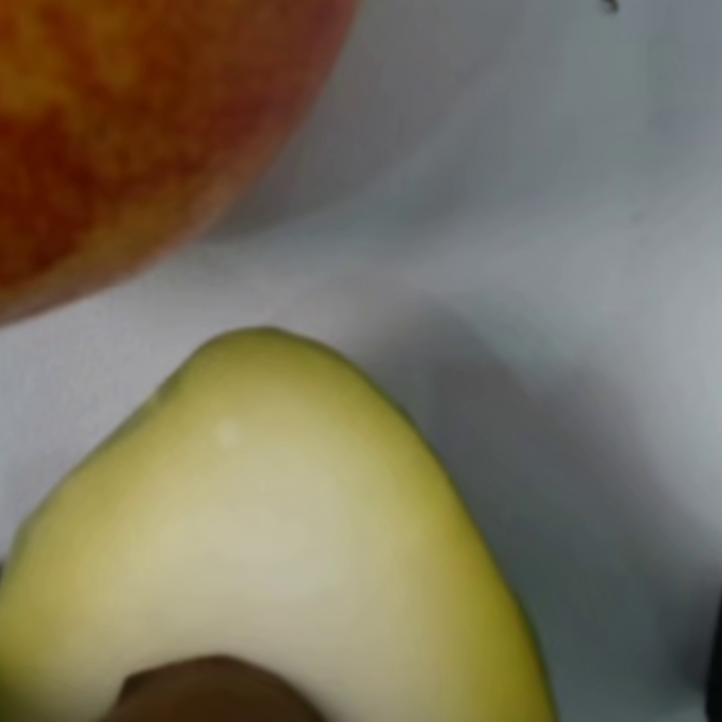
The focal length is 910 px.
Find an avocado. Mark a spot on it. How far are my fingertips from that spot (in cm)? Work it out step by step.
Where the fingertips would meet: pixel (356, 599), depth: about 12.0 cm
Avocado: pixel (280, 556), depth: about 9.2 cm
Ahead = object depth - fingertip depth = 9.2 - 12.0 = -2.8 cm
Right of the fingertips: about -0.9 cm
Down from the fingertips: about -1.1 cm
Distance = sqrt(ahead^2 + right^2 + down^2) = sqrt((-2.8)^2 + (-0.9)^2 + (-1.1)^2) = 3.1 cm
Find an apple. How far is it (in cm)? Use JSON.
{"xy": [35, 132], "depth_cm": 4.7}
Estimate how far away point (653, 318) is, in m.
0.122
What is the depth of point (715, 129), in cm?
11.7
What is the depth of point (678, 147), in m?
0.118
